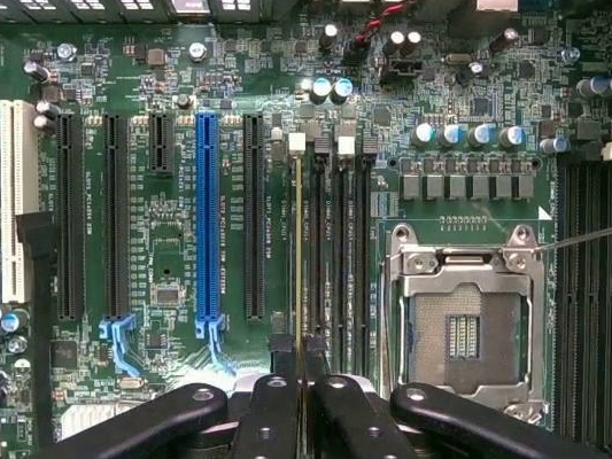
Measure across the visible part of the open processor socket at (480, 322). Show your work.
Physical span ≈ 6.8 cm
Opposite edges: (399, 324), (544, 321)
Span in the image = √((544 - 399)² + (324 - 321)²) = 145 px
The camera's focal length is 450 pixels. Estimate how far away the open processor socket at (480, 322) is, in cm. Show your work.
Depth = focal length × physical span / span in the image = 450 × 6.8 / 145 = 21.1 cm
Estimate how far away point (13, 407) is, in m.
0.21
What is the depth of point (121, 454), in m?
0.08
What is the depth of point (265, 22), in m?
0.20
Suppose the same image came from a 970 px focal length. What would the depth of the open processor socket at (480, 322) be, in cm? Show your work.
Depth = focal length × physical span / span in the image = 970 × 6.8 / 145 = 45.5 cm
